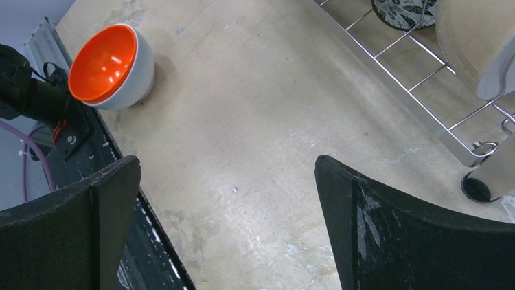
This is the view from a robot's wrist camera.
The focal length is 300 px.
sensor-to-orange bowl at (x=102, y=63) distance: 42.2 cm
TCP lateral offset to the beige bowl at (x=476, y=9): right by 12.2 cm
the orange bowl at (x=102, y=63) left/right of gripper: left
L/R offset from the fingertips to the white bowl at (x=134, y=88): left by 11.7 cm
fingertips to the beige bowl at (x=476, y=9) along approach axis: 5.5 cm
